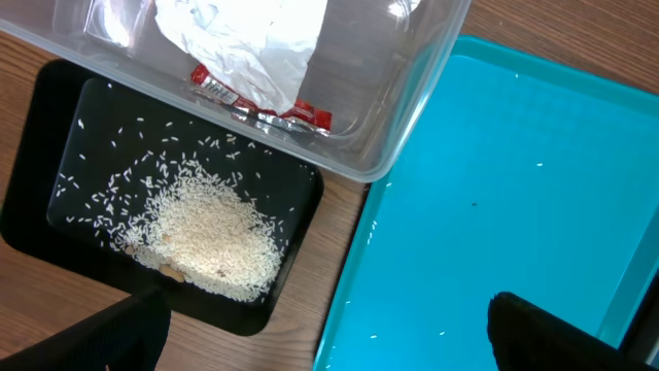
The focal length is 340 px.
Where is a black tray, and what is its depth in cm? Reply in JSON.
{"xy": [58, 241], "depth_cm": 34.6}
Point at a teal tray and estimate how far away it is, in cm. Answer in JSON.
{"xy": [513, 201], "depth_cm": 33.9}
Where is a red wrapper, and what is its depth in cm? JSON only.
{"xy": [316, 117], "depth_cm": 28.7}
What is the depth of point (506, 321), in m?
0.09
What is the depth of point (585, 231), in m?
0.34
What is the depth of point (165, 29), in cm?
28.2
